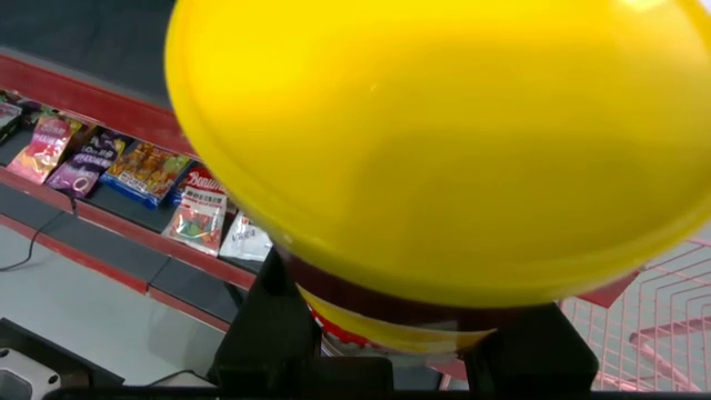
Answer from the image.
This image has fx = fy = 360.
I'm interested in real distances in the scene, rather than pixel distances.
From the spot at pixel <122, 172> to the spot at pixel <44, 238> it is 27.1 inches.
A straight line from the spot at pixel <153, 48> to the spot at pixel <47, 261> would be 49.8 inches long.
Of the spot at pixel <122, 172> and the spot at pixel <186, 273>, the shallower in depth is the spot at pixel <122, 172>.
